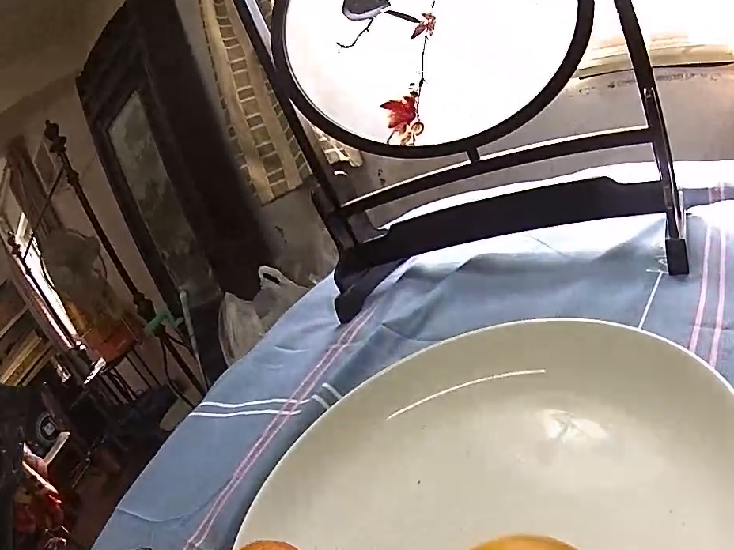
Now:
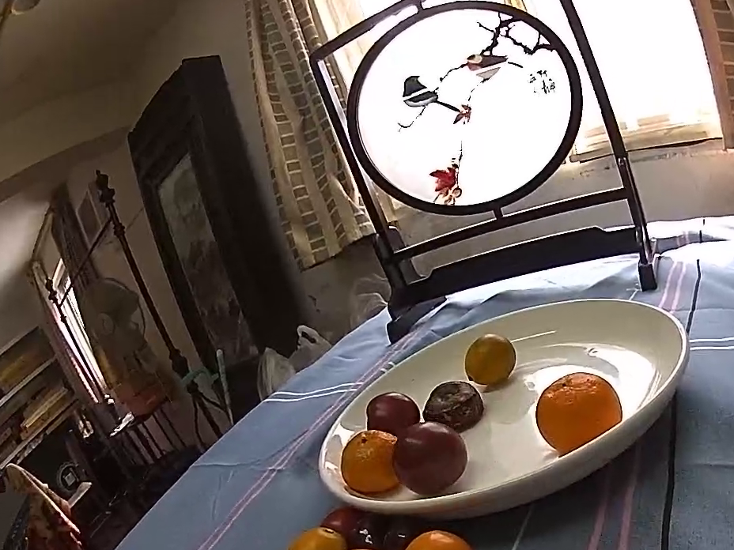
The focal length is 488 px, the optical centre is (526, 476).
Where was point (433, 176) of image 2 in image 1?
[386, 108]
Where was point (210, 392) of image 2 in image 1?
[177, 334]
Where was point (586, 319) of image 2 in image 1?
[597, 355]
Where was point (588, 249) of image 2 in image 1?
[595, 204]
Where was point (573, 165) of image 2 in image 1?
[572, 82]
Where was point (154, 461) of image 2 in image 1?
[130, 402]
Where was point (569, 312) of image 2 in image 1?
[569, 347]
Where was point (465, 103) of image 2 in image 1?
[427, 12]
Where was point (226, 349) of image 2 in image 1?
[189, 290]
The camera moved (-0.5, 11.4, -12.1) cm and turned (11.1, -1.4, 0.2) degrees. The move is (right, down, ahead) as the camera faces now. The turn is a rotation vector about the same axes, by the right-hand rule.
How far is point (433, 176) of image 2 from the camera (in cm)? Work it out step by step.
Same point in image 1: (386, 108)
Lens distortion: too large to triangulate
Depth by eye: about 53.5 cm
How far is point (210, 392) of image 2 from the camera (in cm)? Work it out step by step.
Same point in image 1: (177, 334)
Lens distortion: too large to triangulate
Depth by eye: about 177.5 cm
